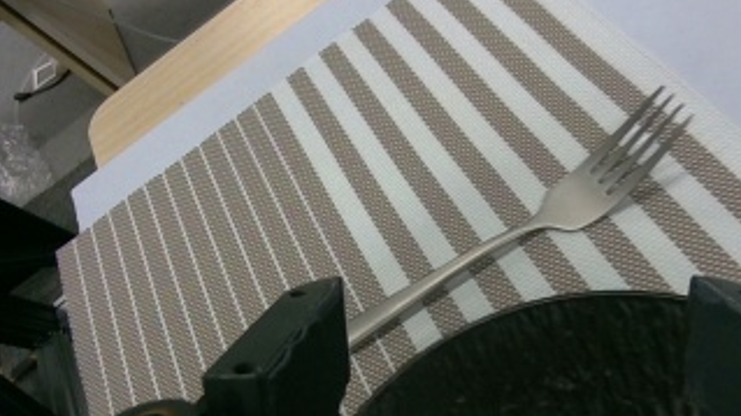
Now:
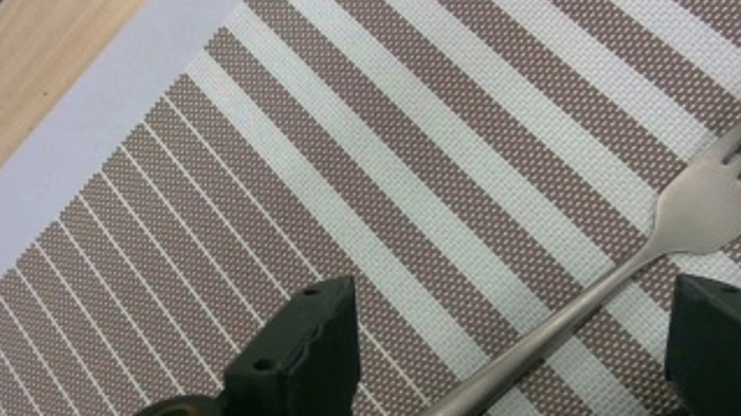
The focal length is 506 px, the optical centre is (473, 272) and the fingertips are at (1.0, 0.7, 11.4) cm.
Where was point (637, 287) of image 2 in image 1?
[521, 249]
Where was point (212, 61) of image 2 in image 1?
[289, 87]
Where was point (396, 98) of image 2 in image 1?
[397, 121]
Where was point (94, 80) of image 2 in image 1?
[213, 92]
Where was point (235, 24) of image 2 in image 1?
[309, 66]
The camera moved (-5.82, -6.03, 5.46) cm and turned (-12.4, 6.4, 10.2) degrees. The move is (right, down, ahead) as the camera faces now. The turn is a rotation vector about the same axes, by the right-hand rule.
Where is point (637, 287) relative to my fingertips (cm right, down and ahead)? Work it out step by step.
Match in image 1: (521, 249)
Lens distortion: small
With the camera's turn undone = (521, 249) rotated by (12.4, -6.4, -10.2) degrees = (450, 134)
Shift in x = 450 − 637 = -187 px
Pixels from centre = 450 − 473 = -23 px
Depth = (focal length × move right − pixels from centre × move ahead) / shift = (506 × (-5.82) − (-23) × 5.46) / (-187) = (-2944.92 − (-125.58)) / (-187) = -2819.34 / (-187) = 15.1 cm
Right of the camera = (x − centre x) × depth / focal length = (637 − 473) × 15.1 / 506 = 4.9 cm
Down from the camera = (y − centre y) × depth / focal length = (287 − 272) × 15.1 / 506 = 0.4 cm
Offset = (right, down, depth) − fingertips = (4.9, 0.4, 15.1) − (1.0, 0.7, 11.4) = (3.9, -0.3, 3.7) cm
Would the fingertips close on that exact spot? no
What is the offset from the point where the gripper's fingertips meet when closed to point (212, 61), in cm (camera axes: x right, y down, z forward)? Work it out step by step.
Match in image 1: (289, 87)
Lens distortion: small
With the camera's turn undone = (289, 87) rotated by (12.4, -6.4, -10.2) degrees = (151, -16)
Shift in y = -16 − 61 = -77 px
Pixels from centre = -16 − 272 = -288 px
Depth = (focal length × move down − pixels from centre × move ahead) / shift = (506 × (-6.03) − (-288) × 5.46) / (-77) = (-3051.18 − (-1572.48)) / (-77) = -1478.7 / (-77) = 19.2 cm
Right of the camera = (x − centre x) × depth / focal length = (212 − 473) × 19.2 / 506 = -9.9 cm
Down from the camera = (y − centre y) × depth / focal length = (61 − 272) × 19.2 / 506 = -8.0 cm
Offset = (right, down, depth) − fingertips = (-9.9, -8.0, 19.2) − (1.0, 0.7, 11.4) = (-10.9, -8.7, 7.8) cm
Would the fingertips close on that exact spot? no
